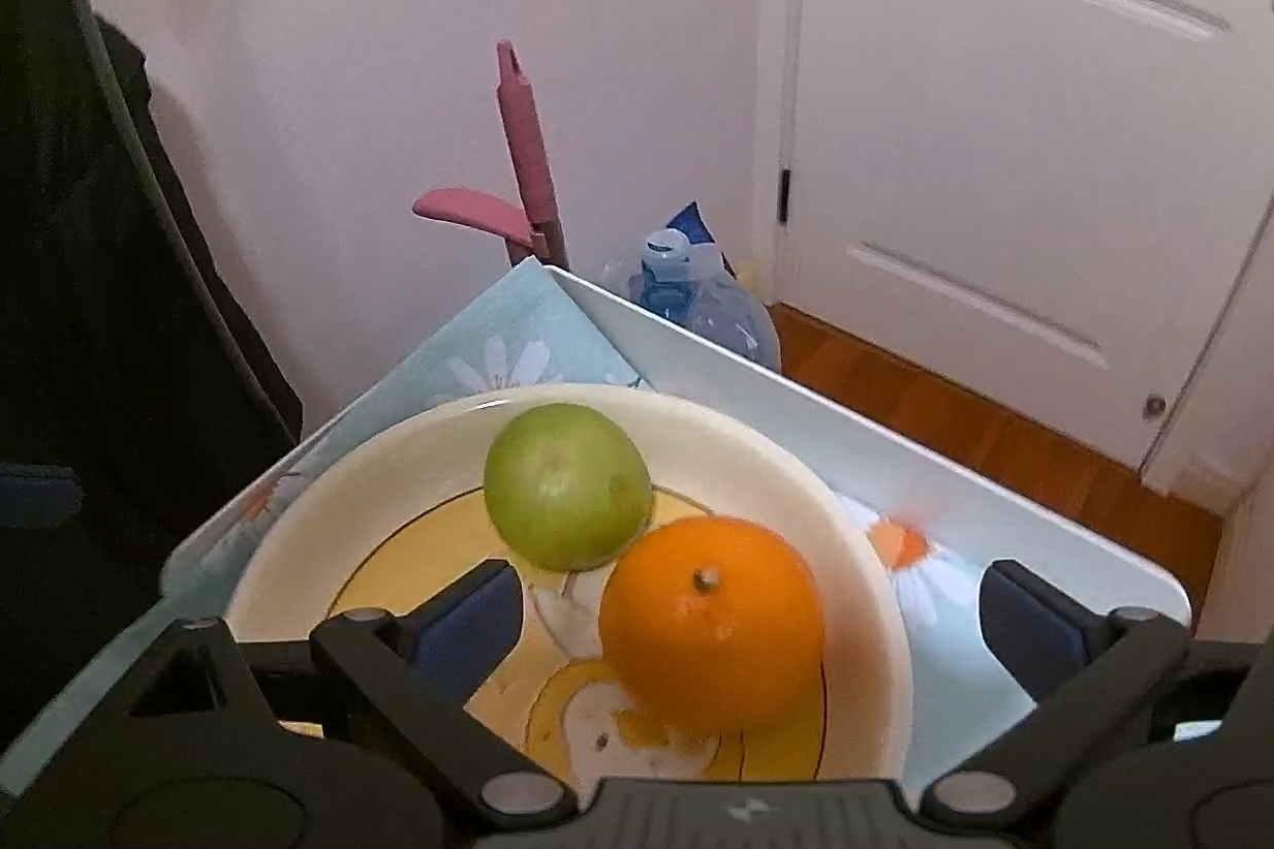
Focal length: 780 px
viewer distance to the larger orange (centimeters)	18.6
spatial distance the green apple at pixel column 565, row 481 to the larger orange at pixel column 709, row 621 (centimeters)	6.4
the larger orange aperture needed (centimeters)	6.1
